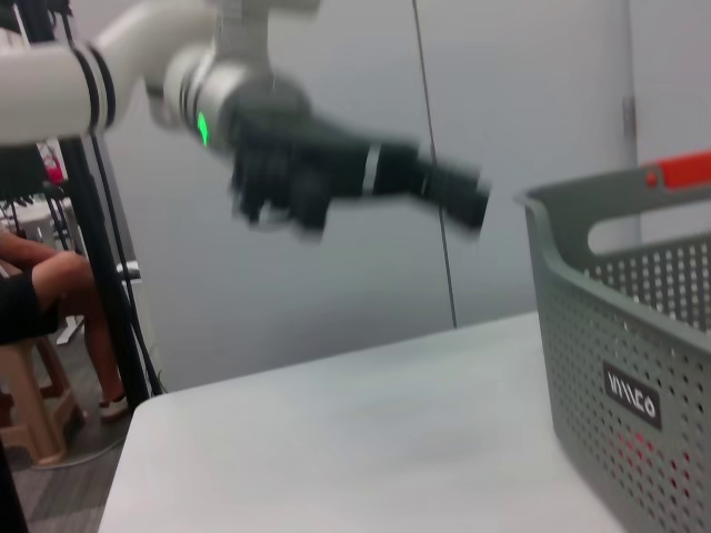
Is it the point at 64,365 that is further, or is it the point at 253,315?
the point at 64,365

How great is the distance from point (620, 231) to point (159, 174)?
0.573m

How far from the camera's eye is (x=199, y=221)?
32.73 inches

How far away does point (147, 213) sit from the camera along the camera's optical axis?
831mm

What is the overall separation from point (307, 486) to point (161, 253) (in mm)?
425

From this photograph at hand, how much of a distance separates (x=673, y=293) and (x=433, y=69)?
0.390 metres

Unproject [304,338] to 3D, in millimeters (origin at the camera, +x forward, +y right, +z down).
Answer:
(874, -75, 88)

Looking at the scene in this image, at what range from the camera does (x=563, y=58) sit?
0.792 metres

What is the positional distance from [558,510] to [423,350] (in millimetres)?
308

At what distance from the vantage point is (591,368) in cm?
41.7

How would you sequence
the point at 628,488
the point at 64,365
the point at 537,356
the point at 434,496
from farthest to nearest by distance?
1. the point at 64,365
2. the point at 537,356
3. the point at 434,496
4. the point at 628,488

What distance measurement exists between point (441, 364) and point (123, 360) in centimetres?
64.7

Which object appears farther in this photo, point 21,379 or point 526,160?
point 21,379

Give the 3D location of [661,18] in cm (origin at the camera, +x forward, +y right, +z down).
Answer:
(70.5, 31.0, -26.2)

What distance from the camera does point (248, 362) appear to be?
882mm

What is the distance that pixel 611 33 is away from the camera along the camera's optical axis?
0.783 meters

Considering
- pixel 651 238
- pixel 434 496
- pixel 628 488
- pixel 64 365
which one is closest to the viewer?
pixel 628 488

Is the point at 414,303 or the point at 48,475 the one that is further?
the point at 48,475

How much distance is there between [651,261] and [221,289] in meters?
0.516

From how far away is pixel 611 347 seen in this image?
38.2cm

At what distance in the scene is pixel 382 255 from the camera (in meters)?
0.849

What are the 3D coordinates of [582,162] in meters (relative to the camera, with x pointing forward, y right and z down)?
(0.825, 0.268, -0.132)

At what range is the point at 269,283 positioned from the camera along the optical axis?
2.801ft
